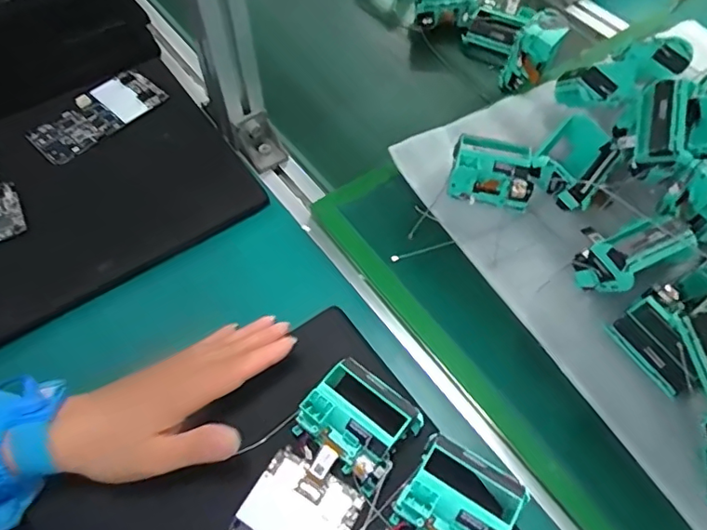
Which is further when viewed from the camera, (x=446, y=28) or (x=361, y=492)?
(x=446, y=28)

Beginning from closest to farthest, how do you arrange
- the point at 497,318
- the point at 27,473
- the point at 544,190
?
the point at 27,473
the point at 497,318
the point at 544,190

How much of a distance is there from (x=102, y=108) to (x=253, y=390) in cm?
33.1

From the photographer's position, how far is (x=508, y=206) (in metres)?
0.47

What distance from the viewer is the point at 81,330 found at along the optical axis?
0.45 metres

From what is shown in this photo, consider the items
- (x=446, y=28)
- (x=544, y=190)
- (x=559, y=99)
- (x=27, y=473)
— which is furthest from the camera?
(x=446, y=28)

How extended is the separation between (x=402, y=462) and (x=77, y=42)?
48.7cm

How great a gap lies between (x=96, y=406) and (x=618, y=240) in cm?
38.3

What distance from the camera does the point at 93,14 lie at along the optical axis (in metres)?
0.51

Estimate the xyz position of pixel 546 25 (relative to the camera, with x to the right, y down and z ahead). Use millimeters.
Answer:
(199, -247, 551)

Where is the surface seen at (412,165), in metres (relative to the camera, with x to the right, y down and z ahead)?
(0.055, -0.092, 0.493)

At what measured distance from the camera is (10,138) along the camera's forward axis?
0.52 meters

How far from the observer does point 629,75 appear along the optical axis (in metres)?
0.48

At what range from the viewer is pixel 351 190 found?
1.625 feet

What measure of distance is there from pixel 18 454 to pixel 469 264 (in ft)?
1.10

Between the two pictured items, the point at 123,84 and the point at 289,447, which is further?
the point at 123,84

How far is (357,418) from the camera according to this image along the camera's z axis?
344mm

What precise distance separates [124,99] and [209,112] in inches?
3.34

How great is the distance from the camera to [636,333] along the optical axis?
382 mm

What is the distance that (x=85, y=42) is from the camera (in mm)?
522

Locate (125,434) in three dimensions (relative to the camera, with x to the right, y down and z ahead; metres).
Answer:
(-0.139, 0.104, 0.326)

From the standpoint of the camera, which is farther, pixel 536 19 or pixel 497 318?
pixel 536 19

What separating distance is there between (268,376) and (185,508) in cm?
10.0
